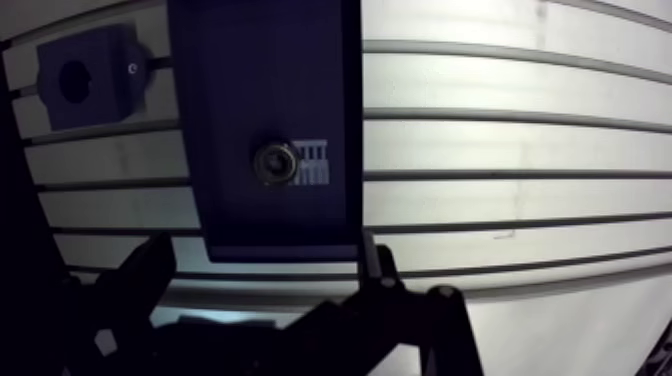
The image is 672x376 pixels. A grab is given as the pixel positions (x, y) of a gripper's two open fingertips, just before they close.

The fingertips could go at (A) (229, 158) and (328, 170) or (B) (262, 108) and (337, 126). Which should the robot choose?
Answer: A

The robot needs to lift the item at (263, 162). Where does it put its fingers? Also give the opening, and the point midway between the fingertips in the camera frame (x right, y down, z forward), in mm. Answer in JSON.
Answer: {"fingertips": [[244, 147], [311, 175]], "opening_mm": 55, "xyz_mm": [-40, -27, 284]}

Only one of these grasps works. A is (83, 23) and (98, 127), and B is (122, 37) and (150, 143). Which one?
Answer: A

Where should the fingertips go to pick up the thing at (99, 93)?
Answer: [[90, 21], [107, 127]]

